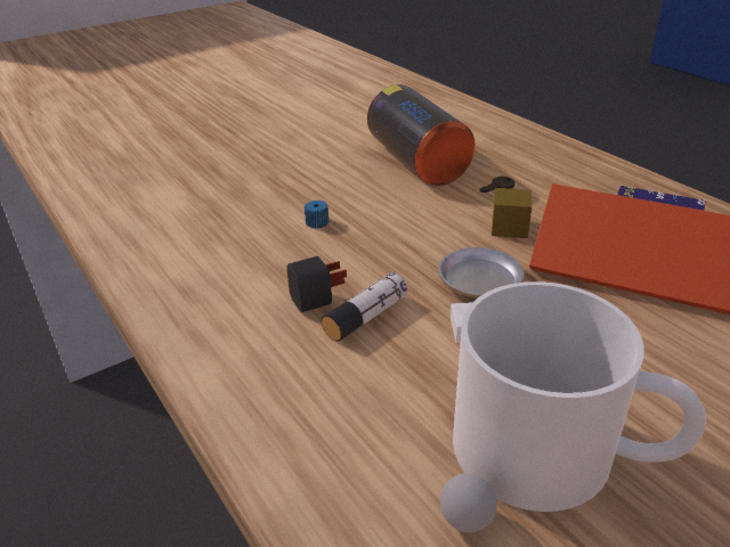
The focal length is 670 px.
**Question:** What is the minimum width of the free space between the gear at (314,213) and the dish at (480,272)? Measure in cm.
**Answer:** 12 cm.

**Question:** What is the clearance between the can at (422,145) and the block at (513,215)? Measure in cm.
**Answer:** 7 cm.

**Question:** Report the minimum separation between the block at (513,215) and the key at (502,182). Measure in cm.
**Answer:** 5 cm.

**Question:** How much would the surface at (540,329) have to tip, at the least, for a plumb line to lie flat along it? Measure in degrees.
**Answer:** 0°.

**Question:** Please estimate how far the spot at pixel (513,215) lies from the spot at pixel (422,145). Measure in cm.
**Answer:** 12 cm.

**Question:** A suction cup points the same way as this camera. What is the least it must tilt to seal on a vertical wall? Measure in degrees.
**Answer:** 35°.

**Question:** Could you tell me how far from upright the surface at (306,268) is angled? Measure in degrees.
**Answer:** 88°.

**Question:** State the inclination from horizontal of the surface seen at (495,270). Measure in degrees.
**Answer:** 0°.

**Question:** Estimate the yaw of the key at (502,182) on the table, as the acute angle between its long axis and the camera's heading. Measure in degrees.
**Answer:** 59°.

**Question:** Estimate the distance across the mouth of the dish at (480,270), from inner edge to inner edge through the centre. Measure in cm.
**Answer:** 6 cm.

